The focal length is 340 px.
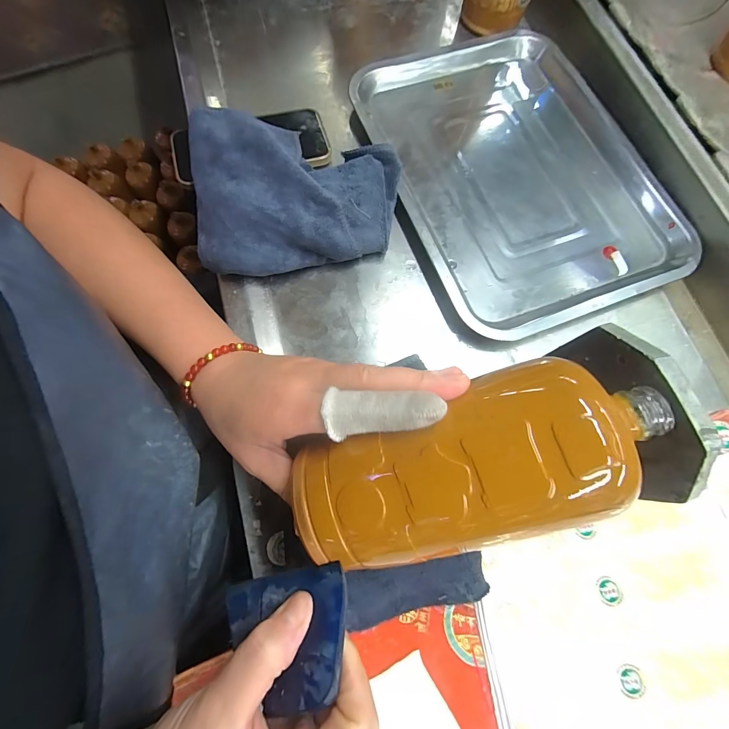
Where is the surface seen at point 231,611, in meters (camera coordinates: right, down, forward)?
(-0.076, 0.140, 0.192)

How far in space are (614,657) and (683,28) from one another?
668mm

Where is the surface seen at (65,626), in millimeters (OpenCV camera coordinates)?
(-127, 111, 143)

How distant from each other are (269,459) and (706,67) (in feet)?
2.068

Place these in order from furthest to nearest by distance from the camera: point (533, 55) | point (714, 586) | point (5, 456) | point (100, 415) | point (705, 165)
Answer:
point (533, 55)
point (705, 165)
point (714, 586)
point (100, 415)
point (5, 456)

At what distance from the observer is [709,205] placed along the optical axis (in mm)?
330

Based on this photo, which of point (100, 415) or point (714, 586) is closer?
point (100, 415)

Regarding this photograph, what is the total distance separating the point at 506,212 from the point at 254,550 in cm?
39.3

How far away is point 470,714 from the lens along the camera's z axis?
228 mm

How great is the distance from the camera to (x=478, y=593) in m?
0.234

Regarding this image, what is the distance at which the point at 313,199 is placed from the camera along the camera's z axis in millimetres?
296

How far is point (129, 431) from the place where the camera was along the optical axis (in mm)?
179

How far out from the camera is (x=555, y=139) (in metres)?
0.389

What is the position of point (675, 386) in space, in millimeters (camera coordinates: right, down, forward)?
(150, 11, 163)

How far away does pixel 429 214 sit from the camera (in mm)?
349

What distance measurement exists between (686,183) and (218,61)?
547 millimetres

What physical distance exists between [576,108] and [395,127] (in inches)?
8.65

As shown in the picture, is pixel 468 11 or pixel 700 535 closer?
pixel 700 535

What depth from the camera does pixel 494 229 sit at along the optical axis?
35.3 cm

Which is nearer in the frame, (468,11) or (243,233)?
(243,233)

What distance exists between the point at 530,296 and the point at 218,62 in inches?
18.35

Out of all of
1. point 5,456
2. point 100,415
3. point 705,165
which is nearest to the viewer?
point 5,456

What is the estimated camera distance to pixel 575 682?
0.235m
